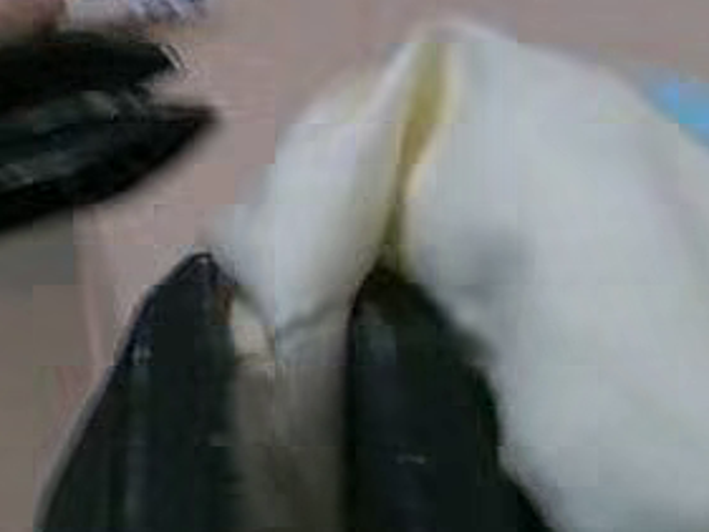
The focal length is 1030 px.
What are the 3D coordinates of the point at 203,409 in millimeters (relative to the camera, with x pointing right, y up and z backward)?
(-11, -10, -76)

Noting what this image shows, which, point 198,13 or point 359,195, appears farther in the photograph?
point 198,13

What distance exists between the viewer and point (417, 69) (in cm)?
9.9

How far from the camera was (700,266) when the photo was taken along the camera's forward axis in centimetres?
8.8

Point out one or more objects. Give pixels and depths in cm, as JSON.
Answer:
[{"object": "quilt", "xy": [447, 139], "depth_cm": 9.4}]

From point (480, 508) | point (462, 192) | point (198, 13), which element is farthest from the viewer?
point (198, 13)

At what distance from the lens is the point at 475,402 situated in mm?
76

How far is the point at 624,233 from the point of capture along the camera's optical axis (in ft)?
0.29

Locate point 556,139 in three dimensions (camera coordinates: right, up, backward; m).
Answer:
(0.017, 0.011, -0.094)

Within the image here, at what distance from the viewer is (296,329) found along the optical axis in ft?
0.28

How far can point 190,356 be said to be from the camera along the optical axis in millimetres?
80

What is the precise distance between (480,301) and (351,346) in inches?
0.42

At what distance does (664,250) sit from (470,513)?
0.099 ft

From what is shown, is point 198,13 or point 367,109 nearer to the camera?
point 367,109

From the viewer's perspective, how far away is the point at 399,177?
93mm

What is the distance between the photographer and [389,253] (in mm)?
91

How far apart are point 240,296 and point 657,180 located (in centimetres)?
3.8

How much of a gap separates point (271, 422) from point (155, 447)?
14 mm
